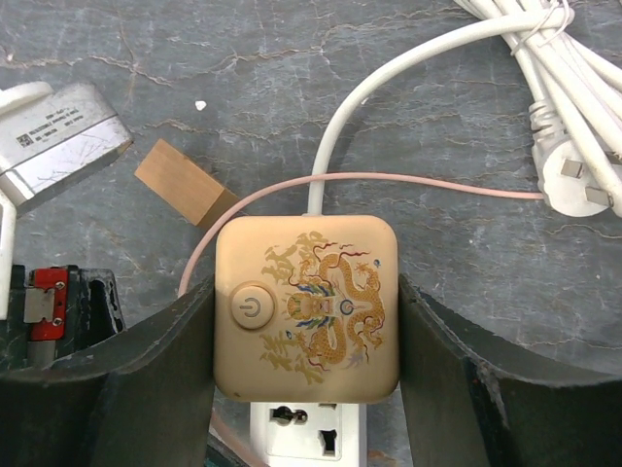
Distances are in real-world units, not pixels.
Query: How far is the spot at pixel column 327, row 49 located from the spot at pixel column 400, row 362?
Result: 7.3 in
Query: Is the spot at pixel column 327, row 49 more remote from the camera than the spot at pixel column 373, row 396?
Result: Yes
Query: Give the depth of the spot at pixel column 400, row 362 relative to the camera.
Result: 5.1 in
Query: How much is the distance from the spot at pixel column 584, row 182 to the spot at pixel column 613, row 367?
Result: 3.3 in
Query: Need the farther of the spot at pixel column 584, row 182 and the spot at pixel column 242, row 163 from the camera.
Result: The spot at pixel column 242, row 163
